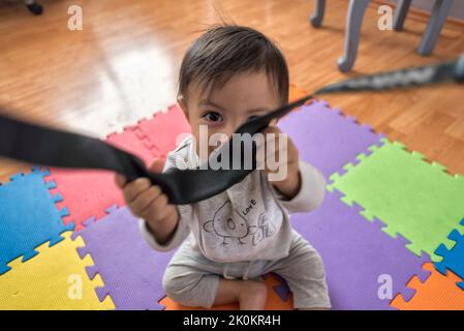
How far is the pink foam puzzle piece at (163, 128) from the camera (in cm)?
118.2
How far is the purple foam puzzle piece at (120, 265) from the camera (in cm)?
82.9
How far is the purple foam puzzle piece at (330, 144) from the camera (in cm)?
112.9
